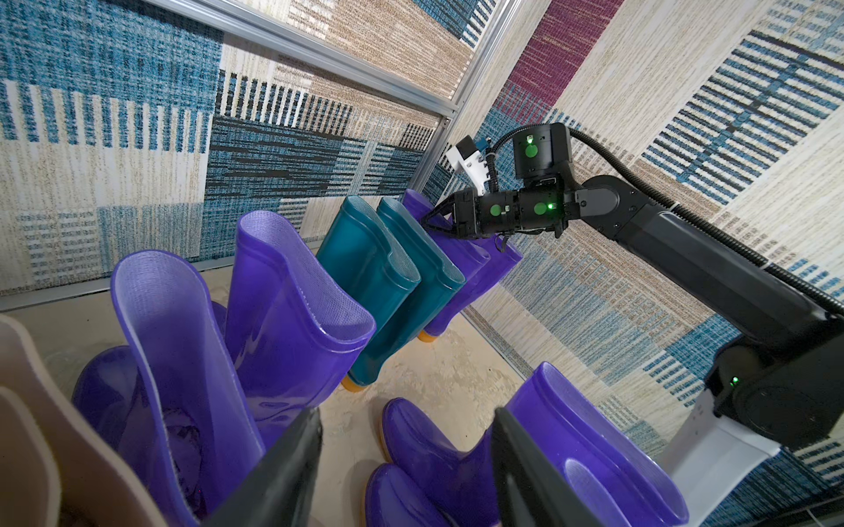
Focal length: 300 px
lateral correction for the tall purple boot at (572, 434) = right
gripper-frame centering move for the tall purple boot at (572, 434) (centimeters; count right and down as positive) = [16.7, 19.9]
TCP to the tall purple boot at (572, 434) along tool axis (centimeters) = 12.8
